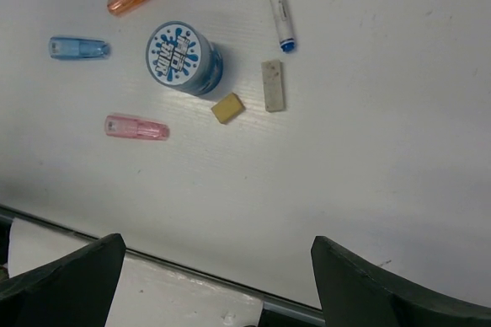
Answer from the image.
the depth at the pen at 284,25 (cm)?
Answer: 35
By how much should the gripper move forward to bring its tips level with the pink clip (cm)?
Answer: 26
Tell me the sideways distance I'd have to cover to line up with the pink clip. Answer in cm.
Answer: left: 12
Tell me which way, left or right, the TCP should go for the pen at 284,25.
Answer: right
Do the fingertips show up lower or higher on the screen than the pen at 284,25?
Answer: lower
